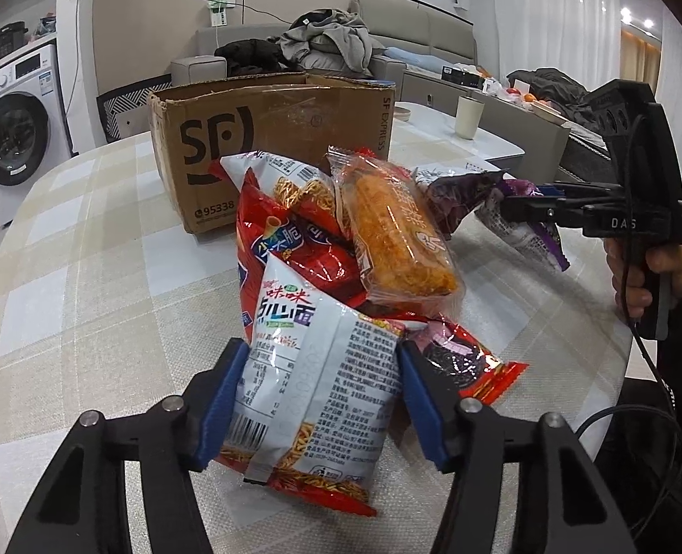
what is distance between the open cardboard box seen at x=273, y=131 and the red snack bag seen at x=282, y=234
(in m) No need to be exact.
Estimated: 0.12m.

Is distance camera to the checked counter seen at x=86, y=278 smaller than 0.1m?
No.

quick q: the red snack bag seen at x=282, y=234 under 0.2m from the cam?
Yes.

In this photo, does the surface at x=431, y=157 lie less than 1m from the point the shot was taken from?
Yes.

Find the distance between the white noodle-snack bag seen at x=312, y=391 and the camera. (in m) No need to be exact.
Its depth is about 0.10m.

